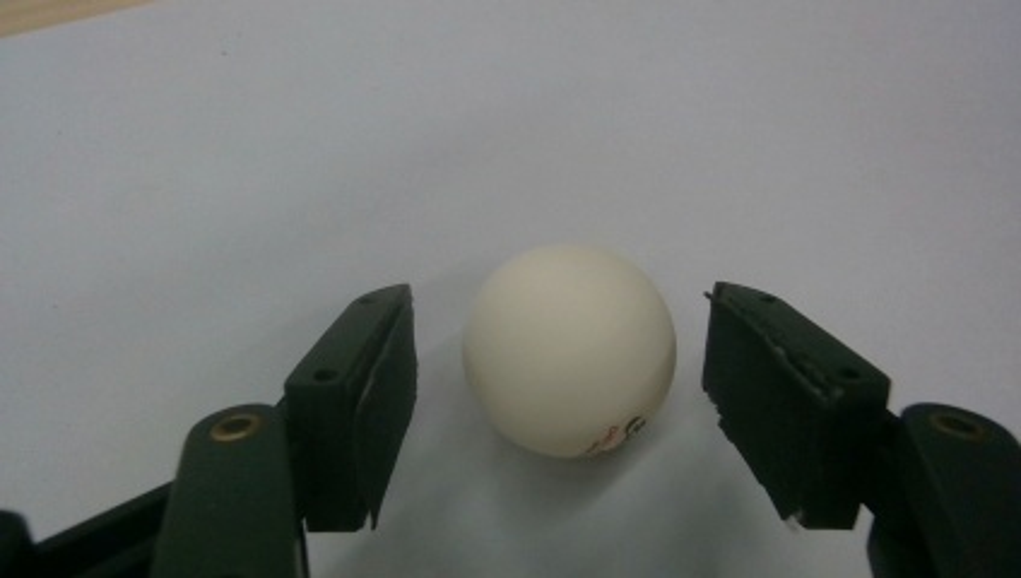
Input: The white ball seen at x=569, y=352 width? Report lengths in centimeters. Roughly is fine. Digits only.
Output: 4
